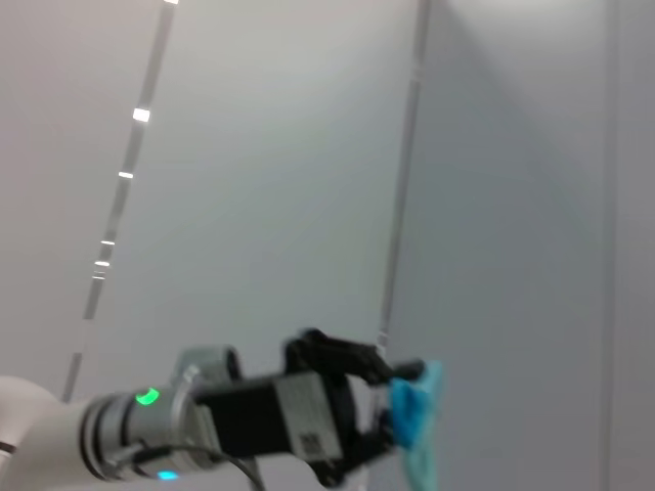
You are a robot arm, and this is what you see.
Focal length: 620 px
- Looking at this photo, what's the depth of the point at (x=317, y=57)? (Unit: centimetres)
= 98.3
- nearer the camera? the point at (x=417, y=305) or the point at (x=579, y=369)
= point at (x=579, y=369)
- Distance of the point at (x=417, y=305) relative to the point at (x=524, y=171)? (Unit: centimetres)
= 23.6
